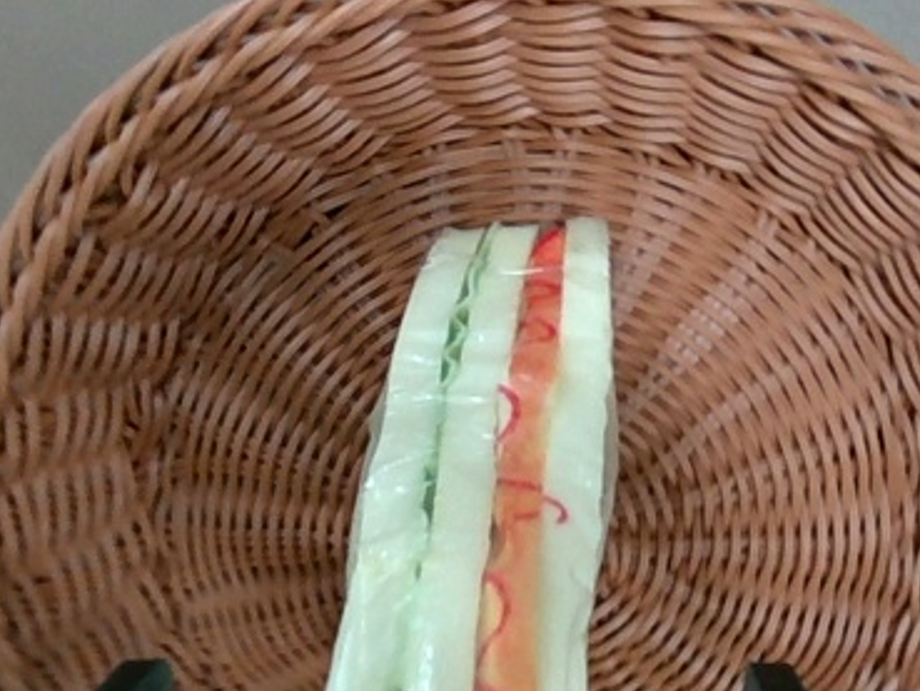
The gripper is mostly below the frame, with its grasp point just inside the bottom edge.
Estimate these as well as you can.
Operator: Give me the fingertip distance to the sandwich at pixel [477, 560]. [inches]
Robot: Approx. 1.1 in
